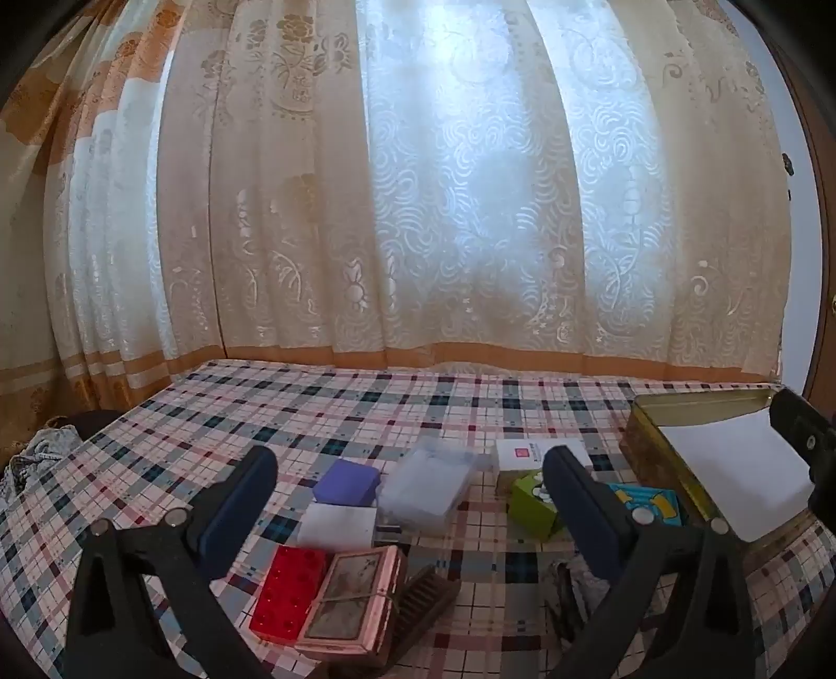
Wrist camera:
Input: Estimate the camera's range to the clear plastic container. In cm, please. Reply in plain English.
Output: 21.0 centimetres.
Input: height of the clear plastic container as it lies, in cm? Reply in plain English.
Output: It stands 2.1 centimetres high.
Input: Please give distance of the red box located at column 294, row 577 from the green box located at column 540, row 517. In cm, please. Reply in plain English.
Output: It comes to 15.4 centimetres.
